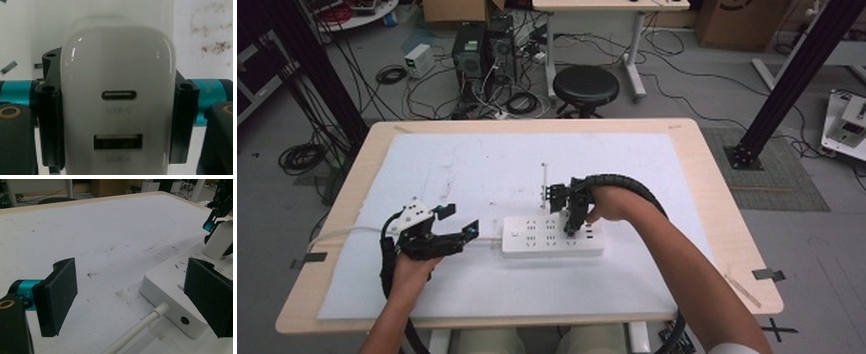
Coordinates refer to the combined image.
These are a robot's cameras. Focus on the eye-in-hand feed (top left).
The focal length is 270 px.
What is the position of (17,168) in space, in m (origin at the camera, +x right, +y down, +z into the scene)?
(-0.019, 0.016, 0.051)

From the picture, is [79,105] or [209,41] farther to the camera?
[209,41]

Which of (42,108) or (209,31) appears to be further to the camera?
(209,31)

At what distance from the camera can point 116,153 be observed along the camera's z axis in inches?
3.17

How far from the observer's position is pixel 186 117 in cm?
8.2

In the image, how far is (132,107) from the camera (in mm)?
77

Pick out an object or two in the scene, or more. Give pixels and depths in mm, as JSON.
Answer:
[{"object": "white USB charger", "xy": [117, 113], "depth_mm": 77}]

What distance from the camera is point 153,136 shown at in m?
0.081

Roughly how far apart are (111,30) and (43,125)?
0.033 m

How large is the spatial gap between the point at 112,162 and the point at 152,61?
0.105ft

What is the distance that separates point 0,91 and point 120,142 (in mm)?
38

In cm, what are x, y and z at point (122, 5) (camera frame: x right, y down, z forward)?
(0.2, -3.2, 10.7)

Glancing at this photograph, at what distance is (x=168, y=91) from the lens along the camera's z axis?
78 millimetres

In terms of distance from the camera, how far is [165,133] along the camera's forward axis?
0.082 m

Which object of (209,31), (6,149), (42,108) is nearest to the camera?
(6,149)

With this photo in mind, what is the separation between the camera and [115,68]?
2.91 inches

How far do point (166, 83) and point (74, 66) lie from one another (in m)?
0.026

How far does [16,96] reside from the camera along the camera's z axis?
2.91 inches
